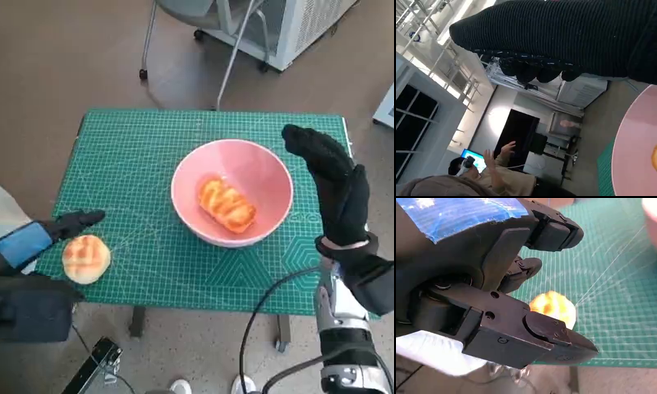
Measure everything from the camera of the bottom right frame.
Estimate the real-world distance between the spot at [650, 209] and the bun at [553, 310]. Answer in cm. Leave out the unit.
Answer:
17.0
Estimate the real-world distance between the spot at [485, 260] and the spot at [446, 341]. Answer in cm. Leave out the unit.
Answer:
58.1
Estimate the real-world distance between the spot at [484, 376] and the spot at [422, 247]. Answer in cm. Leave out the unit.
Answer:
112.9
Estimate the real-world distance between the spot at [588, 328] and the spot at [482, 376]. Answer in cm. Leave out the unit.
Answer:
98.5
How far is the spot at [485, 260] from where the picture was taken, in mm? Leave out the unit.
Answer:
68
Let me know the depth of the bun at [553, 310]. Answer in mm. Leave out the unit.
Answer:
225
